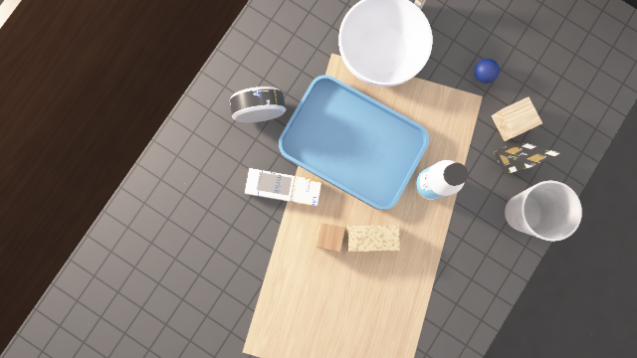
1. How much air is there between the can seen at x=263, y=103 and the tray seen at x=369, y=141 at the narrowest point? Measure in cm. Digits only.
1.4
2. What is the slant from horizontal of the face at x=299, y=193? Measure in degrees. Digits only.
0
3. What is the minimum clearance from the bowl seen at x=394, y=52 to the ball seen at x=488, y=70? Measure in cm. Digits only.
8.4
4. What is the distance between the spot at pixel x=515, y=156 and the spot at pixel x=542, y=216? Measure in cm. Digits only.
11.6
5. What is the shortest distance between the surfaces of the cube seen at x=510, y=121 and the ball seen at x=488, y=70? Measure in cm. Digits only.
4.9
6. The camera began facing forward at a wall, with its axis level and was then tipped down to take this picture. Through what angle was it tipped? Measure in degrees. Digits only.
84
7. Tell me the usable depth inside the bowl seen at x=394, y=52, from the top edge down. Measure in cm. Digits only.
4.6
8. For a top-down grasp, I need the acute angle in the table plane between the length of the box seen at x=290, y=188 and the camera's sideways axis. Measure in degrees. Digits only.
10
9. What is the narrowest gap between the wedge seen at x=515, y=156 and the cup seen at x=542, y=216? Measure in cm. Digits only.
2.6
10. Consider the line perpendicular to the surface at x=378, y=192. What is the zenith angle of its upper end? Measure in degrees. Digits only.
0
